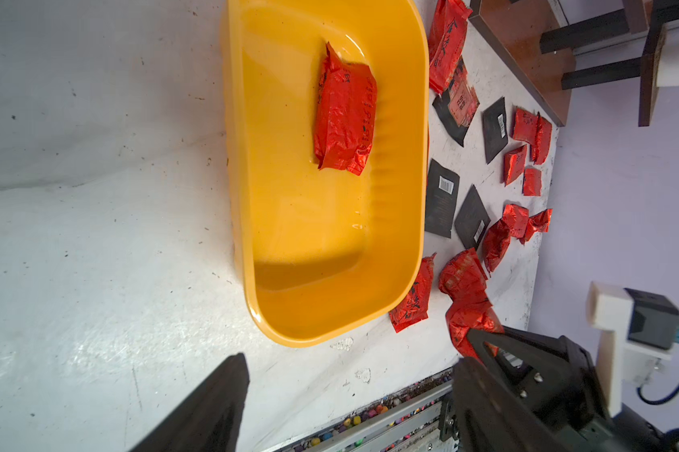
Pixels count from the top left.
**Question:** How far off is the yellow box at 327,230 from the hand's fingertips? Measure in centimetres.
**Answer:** approximately 17.2 cm

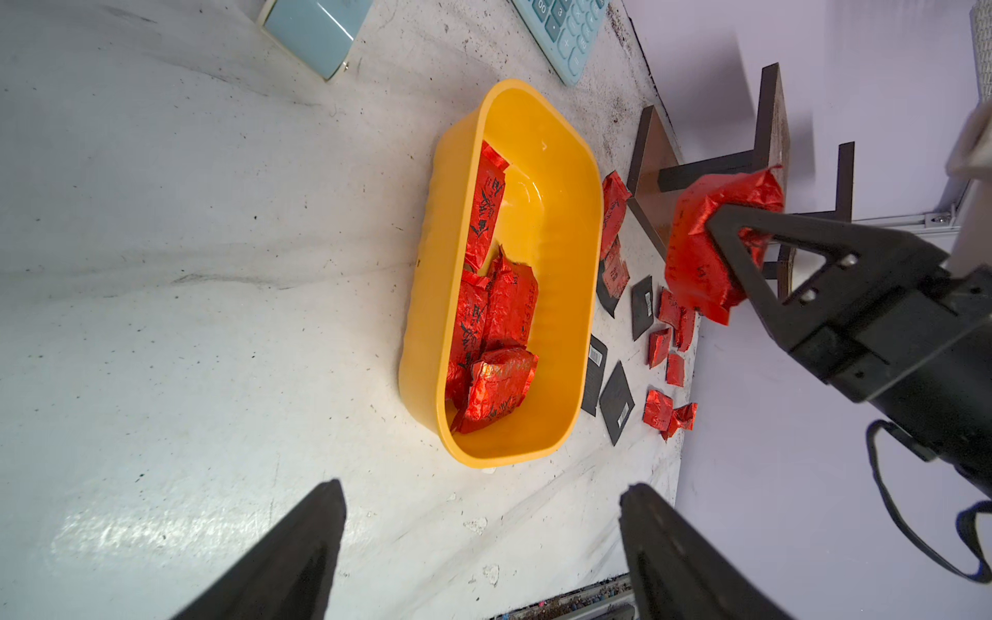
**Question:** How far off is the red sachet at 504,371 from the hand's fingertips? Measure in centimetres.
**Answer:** approximately 17.0 cm

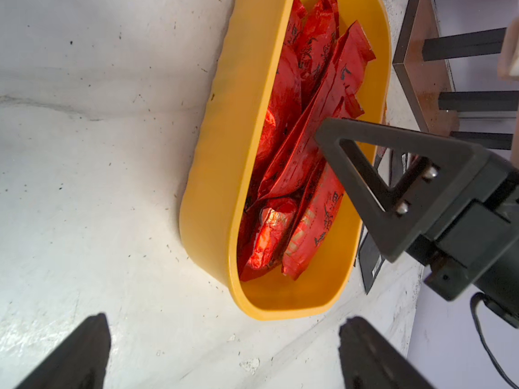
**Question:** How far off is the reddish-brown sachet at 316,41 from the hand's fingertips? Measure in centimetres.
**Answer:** approximately 21.9 cm

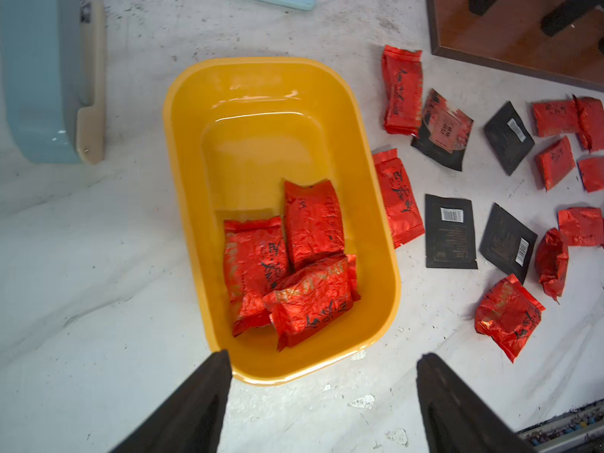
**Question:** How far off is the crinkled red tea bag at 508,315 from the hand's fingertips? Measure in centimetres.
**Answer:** approximately 31.6 cm

